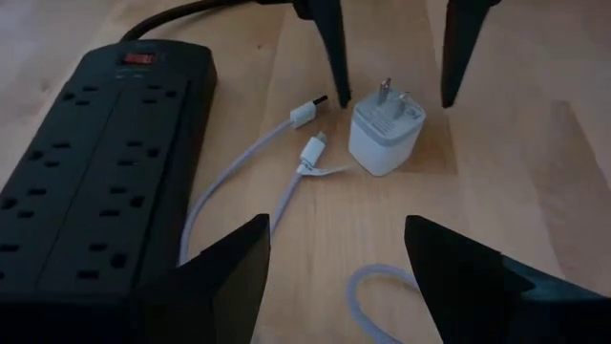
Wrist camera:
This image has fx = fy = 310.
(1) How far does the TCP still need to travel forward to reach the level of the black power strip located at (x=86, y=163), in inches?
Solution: Around 2.3 inches forward.
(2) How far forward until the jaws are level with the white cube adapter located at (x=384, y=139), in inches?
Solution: I'd say 2.4 inches.
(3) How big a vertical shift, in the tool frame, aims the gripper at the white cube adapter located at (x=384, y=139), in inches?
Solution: Nudge it 0.7 inches up.
